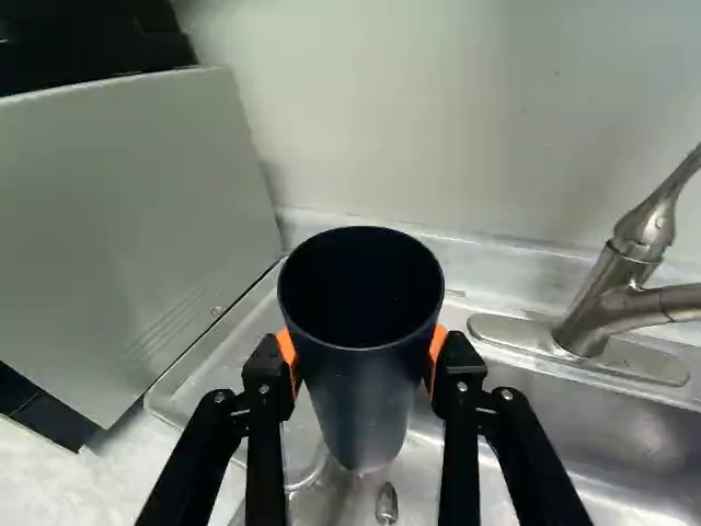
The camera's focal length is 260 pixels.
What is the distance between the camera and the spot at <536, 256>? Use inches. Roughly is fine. 15 in.
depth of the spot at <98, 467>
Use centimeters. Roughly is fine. 27 cm.
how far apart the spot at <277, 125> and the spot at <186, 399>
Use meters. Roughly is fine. 0.42 m.
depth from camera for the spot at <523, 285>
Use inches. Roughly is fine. 16 in.
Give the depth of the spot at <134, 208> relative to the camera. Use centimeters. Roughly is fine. 26 cm.
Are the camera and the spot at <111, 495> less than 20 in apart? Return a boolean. True
